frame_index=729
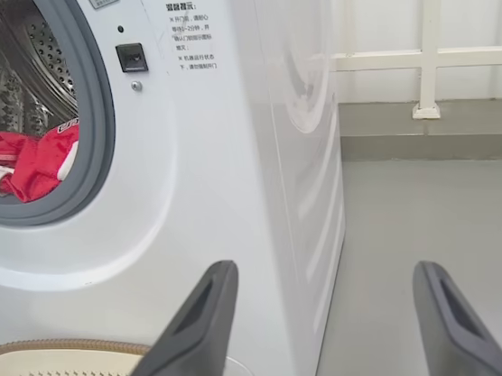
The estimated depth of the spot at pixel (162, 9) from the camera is 32.6 cm.
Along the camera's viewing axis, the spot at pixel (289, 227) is 44.7 cm out.
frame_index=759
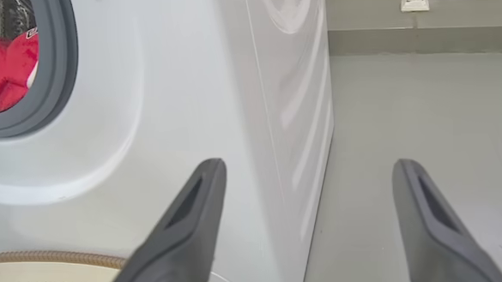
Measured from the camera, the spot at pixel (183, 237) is 8.1 cm away.
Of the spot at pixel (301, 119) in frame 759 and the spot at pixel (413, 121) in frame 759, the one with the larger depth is the spot at pixel (413, 121) in frame 759.
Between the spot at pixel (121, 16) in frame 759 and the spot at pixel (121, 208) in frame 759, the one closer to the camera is the spot at pixel (121, 16) in frame 759.
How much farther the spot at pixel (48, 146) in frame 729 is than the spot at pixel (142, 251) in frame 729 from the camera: 8.2 cm.
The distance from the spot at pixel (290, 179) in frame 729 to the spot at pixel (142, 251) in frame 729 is 16.3 cm.
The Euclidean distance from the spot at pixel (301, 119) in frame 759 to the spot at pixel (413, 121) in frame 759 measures 41.0 cm.
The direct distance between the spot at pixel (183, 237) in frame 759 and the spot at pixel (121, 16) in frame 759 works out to 27.4 cm.
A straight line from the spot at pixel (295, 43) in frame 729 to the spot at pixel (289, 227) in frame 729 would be 18.7 cm long.
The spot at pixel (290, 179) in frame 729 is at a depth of 45.2 cm.
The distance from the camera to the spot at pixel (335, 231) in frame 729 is 73.4 cm.
